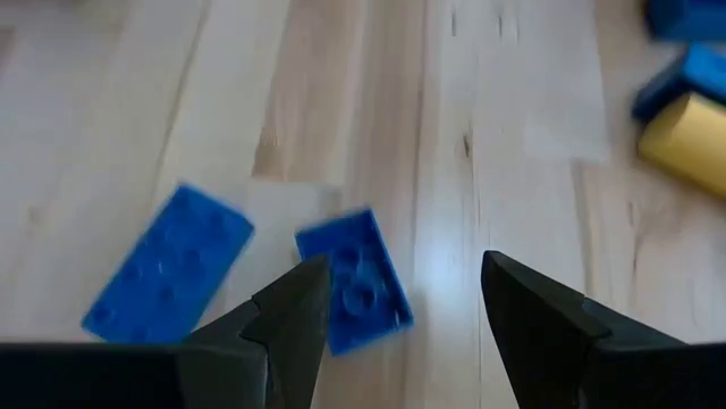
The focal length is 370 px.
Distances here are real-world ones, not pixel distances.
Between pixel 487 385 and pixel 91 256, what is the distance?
177 mm

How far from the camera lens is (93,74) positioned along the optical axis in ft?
0.620

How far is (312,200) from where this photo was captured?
0.561 feet

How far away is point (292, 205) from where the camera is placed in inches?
6.68

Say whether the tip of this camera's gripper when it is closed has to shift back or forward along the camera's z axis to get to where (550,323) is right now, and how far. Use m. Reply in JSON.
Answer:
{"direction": "back", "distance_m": 0.039}

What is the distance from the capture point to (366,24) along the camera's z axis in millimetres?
205

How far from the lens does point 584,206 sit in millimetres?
174

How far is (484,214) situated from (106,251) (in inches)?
6.72

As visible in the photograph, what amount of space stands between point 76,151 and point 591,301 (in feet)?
0.708

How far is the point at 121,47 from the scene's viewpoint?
0.195 metres

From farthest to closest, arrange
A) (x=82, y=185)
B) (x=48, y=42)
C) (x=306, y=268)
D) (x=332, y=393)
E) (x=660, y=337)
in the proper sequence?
(x=48, y=42) > (x=82, y=185) > (x=332, y=393) > (x=306, y=268) > (x=660, y=337)

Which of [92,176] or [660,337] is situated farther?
[92,176]

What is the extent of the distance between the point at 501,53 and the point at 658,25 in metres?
0.088

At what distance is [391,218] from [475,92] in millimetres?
83

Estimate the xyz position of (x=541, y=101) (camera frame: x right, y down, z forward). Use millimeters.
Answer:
(91, -55, 192)

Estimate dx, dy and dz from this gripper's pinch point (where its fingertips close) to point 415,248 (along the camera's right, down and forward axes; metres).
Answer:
(0.011, 0.000, 0.056)

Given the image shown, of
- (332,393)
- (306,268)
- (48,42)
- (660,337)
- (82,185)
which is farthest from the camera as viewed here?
(48,42)

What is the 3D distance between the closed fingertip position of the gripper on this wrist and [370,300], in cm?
3.2

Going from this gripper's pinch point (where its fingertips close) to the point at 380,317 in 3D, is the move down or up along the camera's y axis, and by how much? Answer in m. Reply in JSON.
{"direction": "down", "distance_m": 0.022}

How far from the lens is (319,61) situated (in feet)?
0.643

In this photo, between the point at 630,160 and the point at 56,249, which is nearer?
the point at 56,249

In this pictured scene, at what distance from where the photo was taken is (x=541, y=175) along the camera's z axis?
7.03 inches

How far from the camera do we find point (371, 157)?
0.179 m

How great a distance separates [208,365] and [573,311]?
0.205ft

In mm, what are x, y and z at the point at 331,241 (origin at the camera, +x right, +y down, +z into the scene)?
(-14, 13, 143)

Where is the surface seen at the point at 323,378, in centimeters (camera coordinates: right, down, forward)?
(-1.7, 6.9, 14.7)
